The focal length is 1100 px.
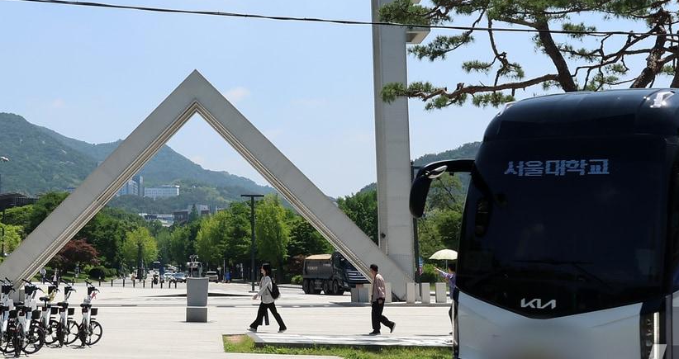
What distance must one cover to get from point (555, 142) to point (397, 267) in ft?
124

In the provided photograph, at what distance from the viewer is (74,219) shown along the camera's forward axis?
43.8m

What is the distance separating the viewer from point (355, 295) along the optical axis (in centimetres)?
5609

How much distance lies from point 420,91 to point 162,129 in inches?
921

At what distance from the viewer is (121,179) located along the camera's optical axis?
149ft

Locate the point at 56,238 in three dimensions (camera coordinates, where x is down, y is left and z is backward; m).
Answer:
(2.26, 10.94, -42.97)

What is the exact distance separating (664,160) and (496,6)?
12.6 m

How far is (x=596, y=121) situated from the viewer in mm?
10995

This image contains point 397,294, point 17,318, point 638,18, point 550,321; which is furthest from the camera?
point 397,294

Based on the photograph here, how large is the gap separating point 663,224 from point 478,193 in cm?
199

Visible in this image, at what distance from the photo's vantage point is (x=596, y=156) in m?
10.8

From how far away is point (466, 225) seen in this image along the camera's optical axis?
11368 millimetres

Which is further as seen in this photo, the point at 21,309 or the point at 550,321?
the point at 21,309

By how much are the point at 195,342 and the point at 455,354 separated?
1245 cm

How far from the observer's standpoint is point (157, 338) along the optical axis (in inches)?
963

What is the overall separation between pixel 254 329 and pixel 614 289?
1737 centimetres

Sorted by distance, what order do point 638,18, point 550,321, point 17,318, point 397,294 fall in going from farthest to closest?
point 397,294
point 638,18
point 17,318
point 550,321

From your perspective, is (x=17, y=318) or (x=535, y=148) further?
(x=17, y=318)

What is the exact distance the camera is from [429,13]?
79.5ft

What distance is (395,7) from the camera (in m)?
24.7

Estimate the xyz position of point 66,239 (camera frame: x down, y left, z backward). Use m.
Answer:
(2.36, 10.69, -43.53)

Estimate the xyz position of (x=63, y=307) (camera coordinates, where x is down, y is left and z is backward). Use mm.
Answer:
(2495, 5387, -21707)

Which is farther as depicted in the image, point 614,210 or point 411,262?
point 411,262
